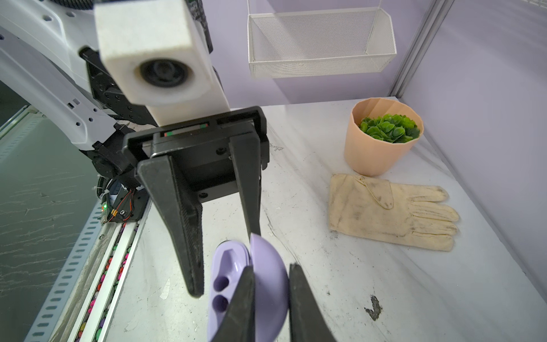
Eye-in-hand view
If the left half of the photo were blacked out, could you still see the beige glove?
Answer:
yes
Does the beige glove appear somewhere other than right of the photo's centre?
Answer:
no
